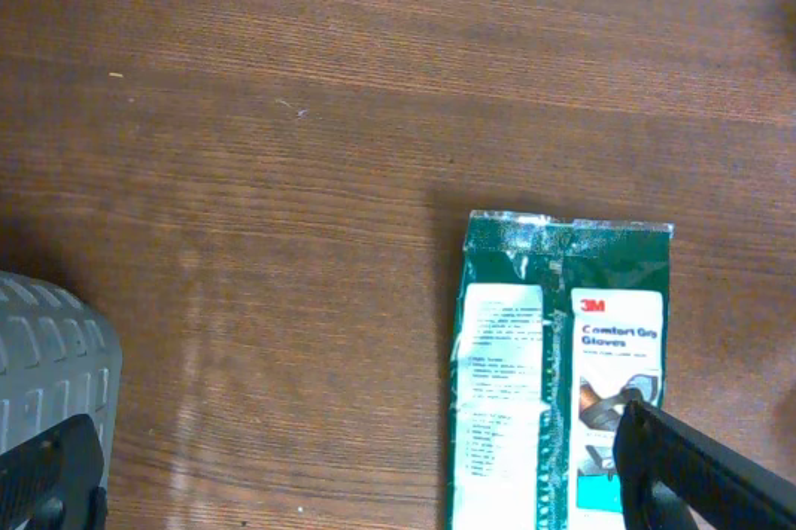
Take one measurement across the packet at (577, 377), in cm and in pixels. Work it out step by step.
Real size ≈ 13.1 cm
Edge pixels: (451, 372), (663, 382)
Size in the image = √((663 - 451)² + (382 - 372)²) = 212 px
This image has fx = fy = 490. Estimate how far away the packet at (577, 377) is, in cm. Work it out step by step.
Depth = focal length × real size / size in the image = 490 × 13.1 / 212 = 30.3 cm
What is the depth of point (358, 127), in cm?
32.1
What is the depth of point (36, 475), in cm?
7.5
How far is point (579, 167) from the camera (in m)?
0.32
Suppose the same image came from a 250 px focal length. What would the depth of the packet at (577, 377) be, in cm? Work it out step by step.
Depth = focal length × real size / size in the image = 250 × 13.1 / 212 = 15.4 cm
